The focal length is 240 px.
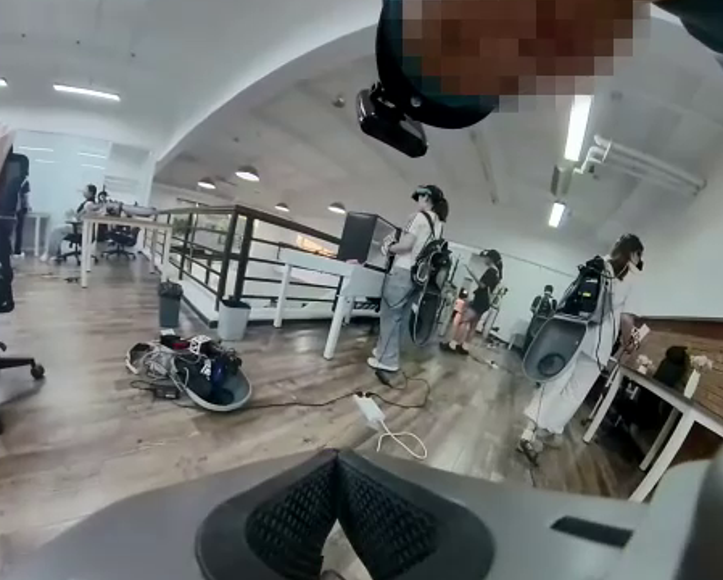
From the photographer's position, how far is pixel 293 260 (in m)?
2.10

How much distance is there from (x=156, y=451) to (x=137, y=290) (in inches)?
90.36

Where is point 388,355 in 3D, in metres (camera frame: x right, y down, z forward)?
(0.226, 0.518, 1.903)

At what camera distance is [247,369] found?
50.97 inches

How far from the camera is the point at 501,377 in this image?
8.814ft

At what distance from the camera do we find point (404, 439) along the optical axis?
1.08 meters

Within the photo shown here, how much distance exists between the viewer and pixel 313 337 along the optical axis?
2.21 m

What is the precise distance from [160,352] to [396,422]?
4.293 feet

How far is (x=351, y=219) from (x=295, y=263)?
0.71 m

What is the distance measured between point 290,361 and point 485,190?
5797 mm

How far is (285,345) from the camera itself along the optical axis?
5.994ft

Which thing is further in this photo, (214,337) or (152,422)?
(214,337)

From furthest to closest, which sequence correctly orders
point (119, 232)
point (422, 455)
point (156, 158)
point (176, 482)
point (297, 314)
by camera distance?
point (156, 158) > point (119, 232) > point (297, 314) > point (422, 455) > point (176, 482)

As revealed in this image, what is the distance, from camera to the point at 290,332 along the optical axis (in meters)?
2.17

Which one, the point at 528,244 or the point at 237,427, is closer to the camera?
the point at 237,427

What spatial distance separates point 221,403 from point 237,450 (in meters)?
0.26

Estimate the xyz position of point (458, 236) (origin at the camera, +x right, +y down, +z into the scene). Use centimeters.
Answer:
(247.6, -142.0, 619.5)

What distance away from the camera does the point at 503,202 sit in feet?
18.21

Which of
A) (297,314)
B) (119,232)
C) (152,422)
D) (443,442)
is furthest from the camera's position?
(119,232)

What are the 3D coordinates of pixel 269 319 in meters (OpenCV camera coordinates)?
(-0.865, 0.268, 2.179)

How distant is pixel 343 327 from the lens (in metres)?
2.86

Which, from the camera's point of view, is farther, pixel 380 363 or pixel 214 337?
pixel 380 363

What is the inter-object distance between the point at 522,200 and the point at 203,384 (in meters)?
6.56
